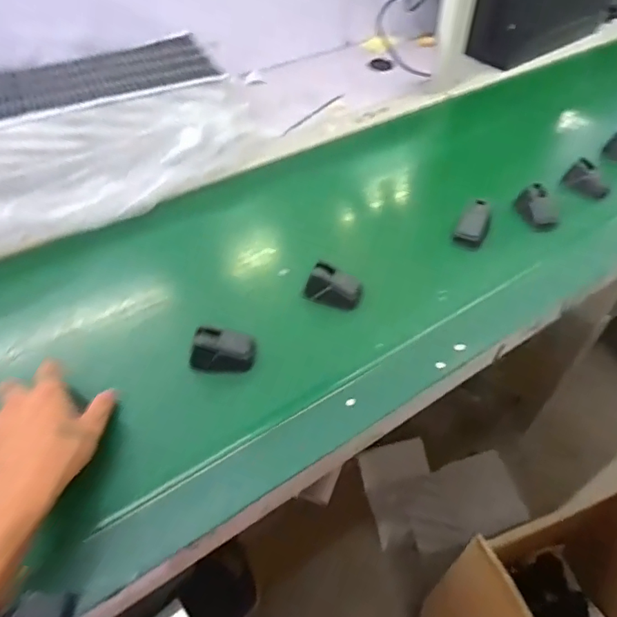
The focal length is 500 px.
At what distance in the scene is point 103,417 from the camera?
1.654ft

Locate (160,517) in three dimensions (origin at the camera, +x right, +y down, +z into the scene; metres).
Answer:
(-0.125, 0.178, 0.439)

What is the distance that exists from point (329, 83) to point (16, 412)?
77.7cm

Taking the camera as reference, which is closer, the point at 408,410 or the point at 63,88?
the point at 408,410

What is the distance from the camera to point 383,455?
1.209 metres

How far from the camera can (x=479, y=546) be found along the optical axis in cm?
59.2

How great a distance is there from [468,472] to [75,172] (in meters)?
1.018

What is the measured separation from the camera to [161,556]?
42.7cm

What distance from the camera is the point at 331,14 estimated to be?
99.7 centimetres

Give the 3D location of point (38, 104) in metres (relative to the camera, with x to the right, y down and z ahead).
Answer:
(-0.365, -0.278, 0.684)

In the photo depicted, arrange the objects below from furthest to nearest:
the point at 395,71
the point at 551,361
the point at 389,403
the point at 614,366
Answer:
the point at 614,366 → the point at 551,361 → the point at 395,71 → the point at 389,403

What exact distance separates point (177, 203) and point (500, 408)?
900 millimetres

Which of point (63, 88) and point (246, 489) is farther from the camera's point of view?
point (63, 88)

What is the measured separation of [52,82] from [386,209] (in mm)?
664

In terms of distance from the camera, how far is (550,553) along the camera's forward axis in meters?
1.025

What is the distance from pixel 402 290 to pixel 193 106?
0.675 metres

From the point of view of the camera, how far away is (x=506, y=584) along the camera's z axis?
0.559 m

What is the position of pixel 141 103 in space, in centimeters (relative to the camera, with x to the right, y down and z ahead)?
(-23.6, -29.1, 70.7)

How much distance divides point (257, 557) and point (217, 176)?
2.666 ft

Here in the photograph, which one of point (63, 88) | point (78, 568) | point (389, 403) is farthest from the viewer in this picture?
point (63, 88)

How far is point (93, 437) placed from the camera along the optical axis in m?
0.467

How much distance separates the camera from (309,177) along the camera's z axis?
960 mm

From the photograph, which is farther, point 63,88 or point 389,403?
point 63,88
